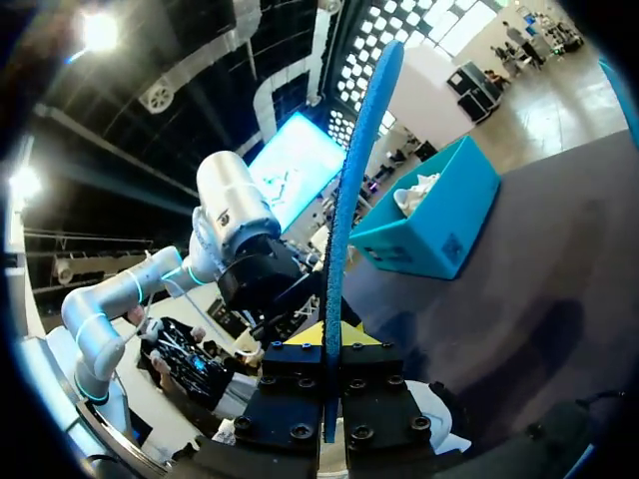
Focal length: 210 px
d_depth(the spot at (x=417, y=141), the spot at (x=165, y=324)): 4.61 m.
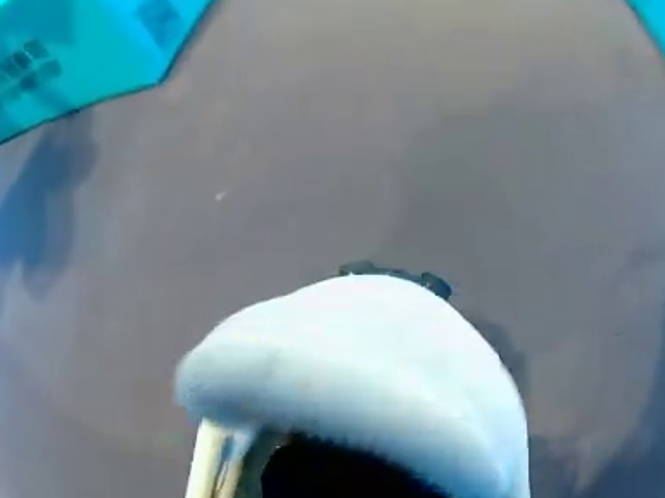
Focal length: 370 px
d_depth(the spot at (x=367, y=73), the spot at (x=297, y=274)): 0.04 m.
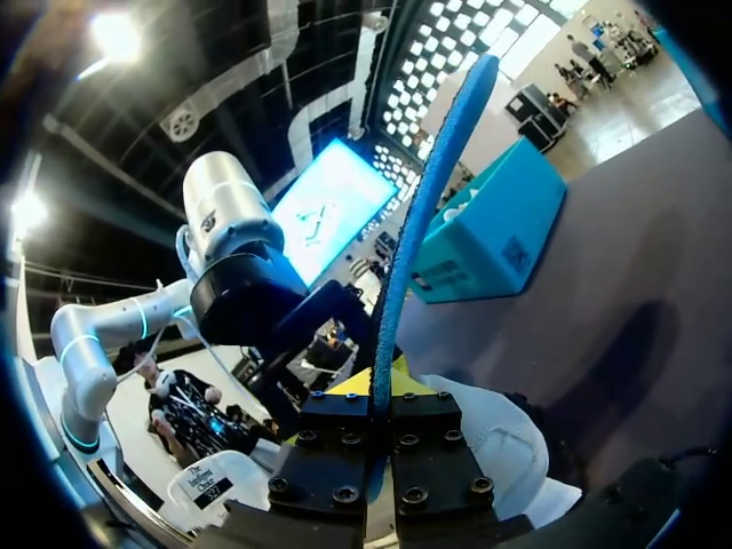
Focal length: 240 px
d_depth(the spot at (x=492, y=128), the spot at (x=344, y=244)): 2.47 m.
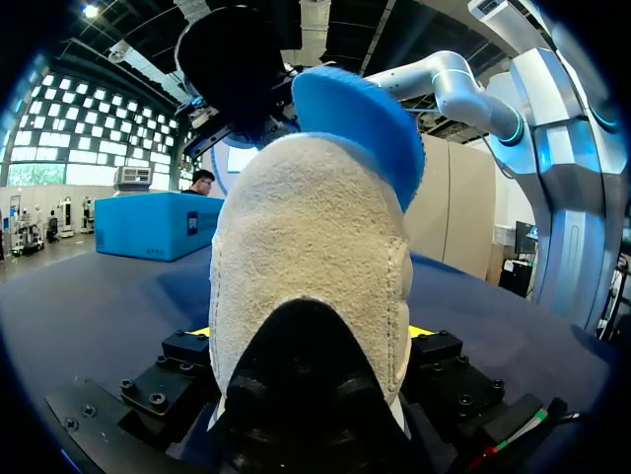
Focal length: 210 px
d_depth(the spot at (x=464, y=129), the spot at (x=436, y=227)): 1.70 m.
